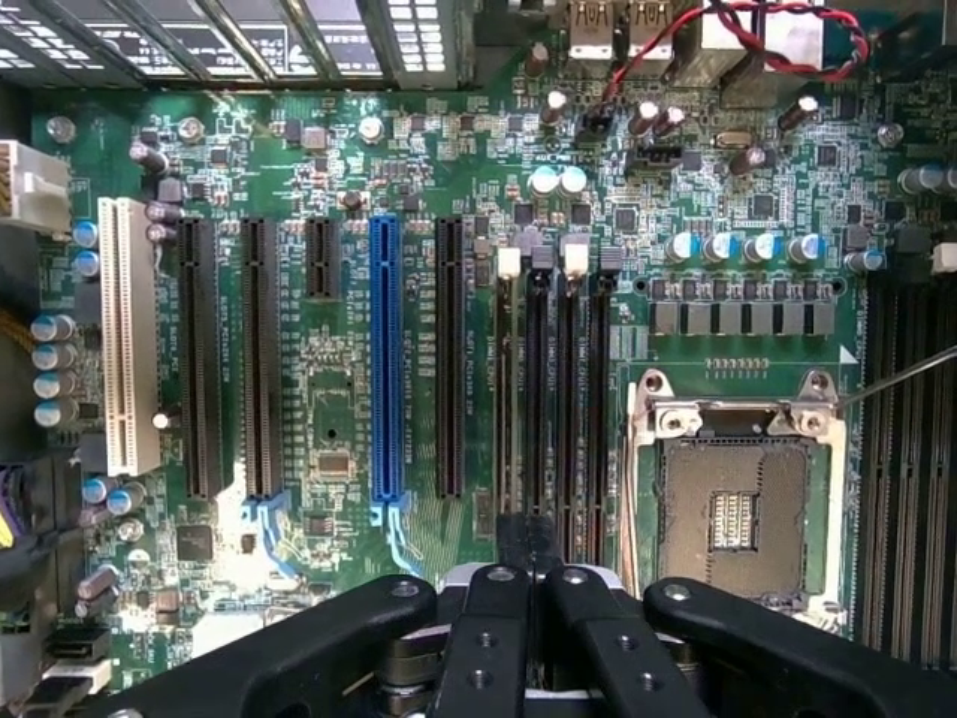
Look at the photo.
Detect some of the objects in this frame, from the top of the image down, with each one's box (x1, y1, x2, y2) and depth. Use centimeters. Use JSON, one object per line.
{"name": "cylindrical capacitor", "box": [778, 96, 819, 132], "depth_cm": 17.8}
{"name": "cylindrical capacitor", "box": [628, 102, 661, 136], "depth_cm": 17.9}
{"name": "cylindrical capacitor", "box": [129, 141, 169, 174], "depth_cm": 18.1}
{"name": "cylindrical capacitor", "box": [728, 147, 767, 177], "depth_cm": 17.9}
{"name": "white expansion slot", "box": [99, 197, 160, 476], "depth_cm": 17.5}
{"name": "blue expansion slot", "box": [369, 214, 404, 504], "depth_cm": 18.3}
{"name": "black expansion slot", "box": [435, 217, 465, 498], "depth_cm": 18.3}
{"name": "black expansion slot", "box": [176, 218, 224, 500], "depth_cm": 18.4}
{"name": "black expansion slot", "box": [241, 218, 283, 498], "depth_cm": 18.5}
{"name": "cylindrical capacitor", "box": [664, 232, 694, 263], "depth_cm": 18.5}
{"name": "cylindrical capacitor", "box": [701, 232, 733, 263], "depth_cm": 18.5}
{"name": "cylindrical capacitor", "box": [787, 233, 821, 263], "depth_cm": 18.5}
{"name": "cylindrical capacitor", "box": [742, 233, 776, 263], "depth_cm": 18.4}
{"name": "cylindrical capacitor", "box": [843, 250, 884, 274], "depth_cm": 18.5}
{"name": "cylindrical capacitor", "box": [30, 314, 76, 343], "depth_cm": 18.1}
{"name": "cylindrical capacitor", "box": [33, 371, 78, 399], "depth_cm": 18.3}
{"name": "cylindrical capacitor", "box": [34, 398, 79, 429], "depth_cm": 18.4}
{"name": "cylindrical capacitor", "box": [81, 476, 118, 504], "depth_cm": 18.6}
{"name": "cylindrical capacitor", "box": [106, 482, 145, 516], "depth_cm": 18.6}
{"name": "cylindrical capacitor", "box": [76, 564, 120, 600], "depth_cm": 19.0}

